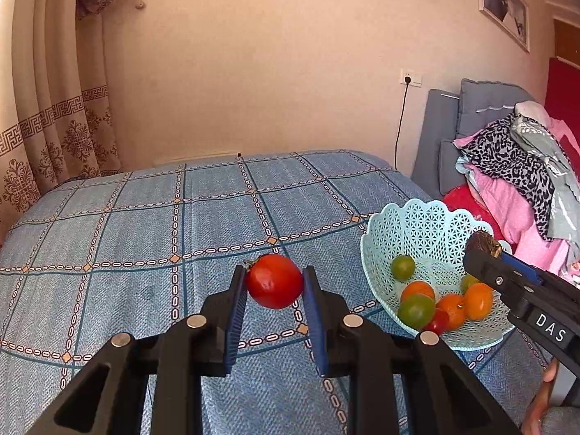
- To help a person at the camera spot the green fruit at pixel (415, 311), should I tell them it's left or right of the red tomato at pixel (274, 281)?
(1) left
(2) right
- (2) right
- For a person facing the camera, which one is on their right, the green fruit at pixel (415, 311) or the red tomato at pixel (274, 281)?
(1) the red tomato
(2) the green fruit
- (1) the red tomato
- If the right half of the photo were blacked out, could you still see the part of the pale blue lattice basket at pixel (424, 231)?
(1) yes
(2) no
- (2) no
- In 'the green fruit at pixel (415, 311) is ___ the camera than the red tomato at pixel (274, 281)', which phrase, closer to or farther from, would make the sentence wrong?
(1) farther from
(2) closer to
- (2) closer to
